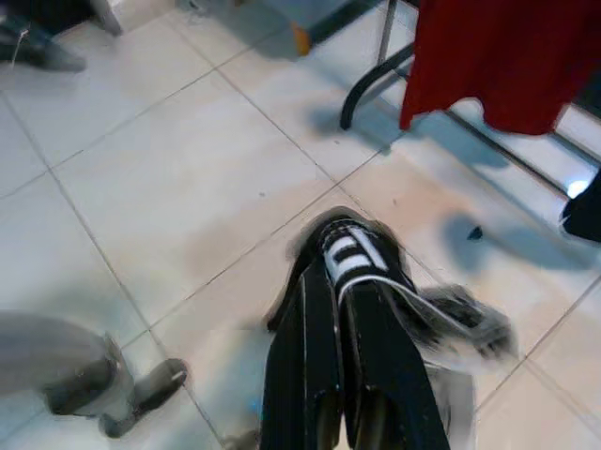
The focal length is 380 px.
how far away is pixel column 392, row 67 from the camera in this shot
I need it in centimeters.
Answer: 85.7cm
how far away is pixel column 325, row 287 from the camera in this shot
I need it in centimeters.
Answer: 8.4cm
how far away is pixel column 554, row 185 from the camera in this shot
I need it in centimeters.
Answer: 85.0cm
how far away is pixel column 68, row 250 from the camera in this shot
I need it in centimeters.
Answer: 87.9cm
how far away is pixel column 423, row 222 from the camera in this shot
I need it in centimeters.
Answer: 85.3cm
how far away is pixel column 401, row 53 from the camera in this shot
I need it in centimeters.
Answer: 85.5cm
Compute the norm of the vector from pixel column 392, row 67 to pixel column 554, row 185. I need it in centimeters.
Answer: 45.9cm
